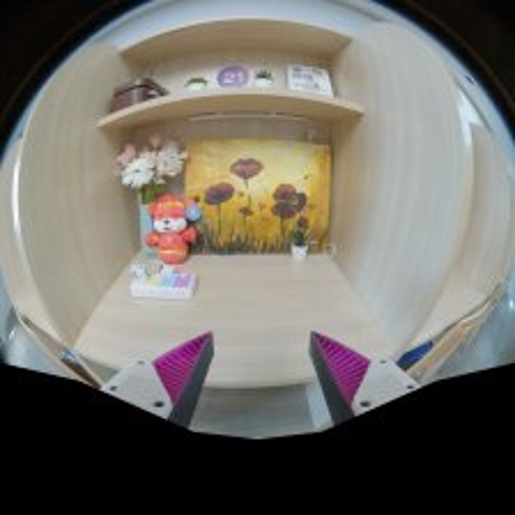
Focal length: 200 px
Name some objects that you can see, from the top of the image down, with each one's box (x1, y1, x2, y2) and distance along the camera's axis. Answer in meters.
1. flower bouquet: [117, 133, 189, 205], 0.505 m
2. yellow flower painting: [186, 138, 331, 253], 0.645 m
3. red plush toy: [145, 195, 200, 264], 0.605 m
4. light blue vase: [140, 205, 156, 258], 0.599 m
5. small potted plant: [292, 216, 308, 262], 0.662 m
6. white pastel box: [131, 274, 195, 299], 0.484 m

